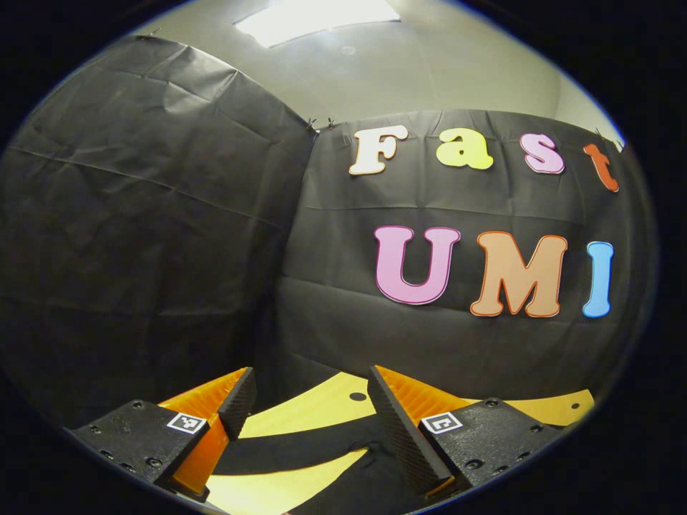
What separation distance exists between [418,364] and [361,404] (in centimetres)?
25.6

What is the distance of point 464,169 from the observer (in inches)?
28.21

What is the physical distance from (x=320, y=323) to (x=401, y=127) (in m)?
1.074

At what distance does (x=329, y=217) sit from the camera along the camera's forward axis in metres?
0.991

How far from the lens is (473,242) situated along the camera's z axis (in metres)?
0.671

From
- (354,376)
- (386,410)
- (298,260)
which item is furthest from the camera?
(298,260)

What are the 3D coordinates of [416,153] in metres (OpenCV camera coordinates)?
(0.320, -0.493, 0.833)

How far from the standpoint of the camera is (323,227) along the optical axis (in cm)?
99.2

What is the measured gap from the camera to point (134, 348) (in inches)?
14.34

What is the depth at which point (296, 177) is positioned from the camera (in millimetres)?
1059

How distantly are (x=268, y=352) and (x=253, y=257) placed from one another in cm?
51.8

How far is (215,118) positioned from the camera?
553 millimetres

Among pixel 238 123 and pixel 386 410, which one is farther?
pixel 238 123

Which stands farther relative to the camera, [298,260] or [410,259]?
[298,260]

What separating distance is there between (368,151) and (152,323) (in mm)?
1137

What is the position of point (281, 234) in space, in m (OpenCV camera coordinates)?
(-0.279, -0.121, 0.995)

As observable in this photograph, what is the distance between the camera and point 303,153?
109.1cm

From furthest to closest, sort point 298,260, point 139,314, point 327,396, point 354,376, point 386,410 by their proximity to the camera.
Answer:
1. point 298,260
2. point 354,376
3. point 327,396
4. point 139,314
5. point 386,410

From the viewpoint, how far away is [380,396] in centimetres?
11.0

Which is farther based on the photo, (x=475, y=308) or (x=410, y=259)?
(x=410, y=259)

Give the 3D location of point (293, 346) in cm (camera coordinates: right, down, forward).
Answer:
(-21.2, 45.2, 92.1)

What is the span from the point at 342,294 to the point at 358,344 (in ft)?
0.758

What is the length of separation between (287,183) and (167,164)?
60.0 centimetres
